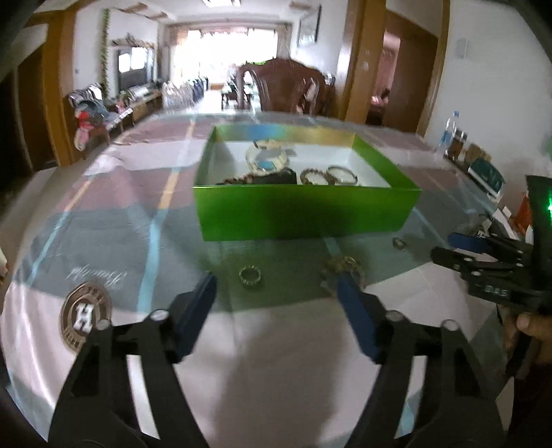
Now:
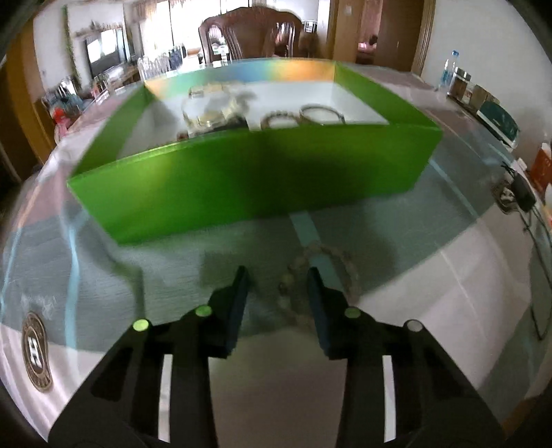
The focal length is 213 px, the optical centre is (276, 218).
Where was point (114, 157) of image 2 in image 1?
[204, 179]
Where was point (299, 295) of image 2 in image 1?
[331, 281]
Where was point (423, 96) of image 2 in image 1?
[421, 158]
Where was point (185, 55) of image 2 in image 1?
[208, 89]
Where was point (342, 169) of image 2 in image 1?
[357, 212]
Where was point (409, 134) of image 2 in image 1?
[398, 193]
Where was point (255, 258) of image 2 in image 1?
[304, 260]
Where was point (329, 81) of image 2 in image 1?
[348, 148]
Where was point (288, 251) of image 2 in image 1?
[323, 257]
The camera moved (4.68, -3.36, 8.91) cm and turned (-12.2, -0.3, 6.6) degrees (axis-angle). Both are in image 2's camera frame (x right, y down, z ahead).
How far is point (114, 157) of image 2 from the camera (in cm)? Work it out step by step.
Match in image 1: (204, 179)
Lens distortion: too large to triangulate
Depth by eye: about 13.8 cm
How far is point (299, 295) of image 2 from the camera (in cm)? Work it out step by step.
Match in image 1: (331, 281)
Lens distortion: small
Corrected for the turn = (331, 281) rotated by (12.2, 0.3, -6.6) degrees = (334, 228)
Parallax in y = 228 - 295 = -67 px
Pixels from centre = 228 - 218 = 10 px
Depth = (focal length * move down - pixels from centre * move ahead) / parallax = (213 * (-3.36) - 10 * 8.91) / (-67) = (-715.68 - 89.1) / (-67) = -804.78 / (-67) = 12.0 cm
